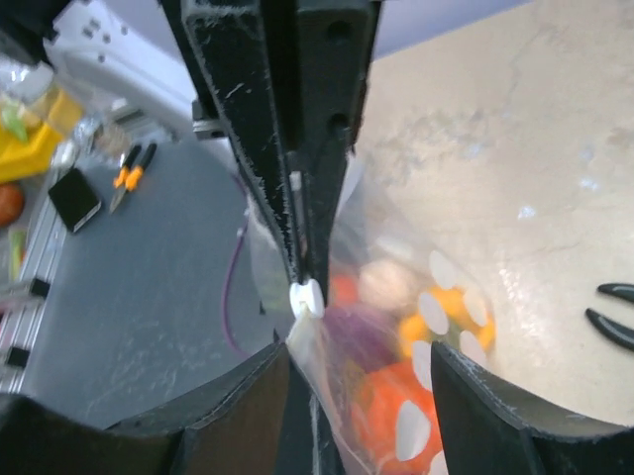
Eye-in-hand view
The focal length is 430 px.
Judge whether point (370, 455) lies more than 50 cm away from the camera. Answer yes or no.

no

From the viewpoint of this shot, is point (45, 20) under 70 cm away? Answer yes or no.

yes

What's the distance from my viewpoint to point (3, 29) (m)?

0.371 m

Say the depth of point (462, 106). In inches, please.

21.4 in

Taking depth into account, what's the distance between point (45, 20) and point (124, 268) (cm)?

36.4 cm

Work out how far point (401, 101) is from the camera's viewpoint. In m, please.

0.595 m

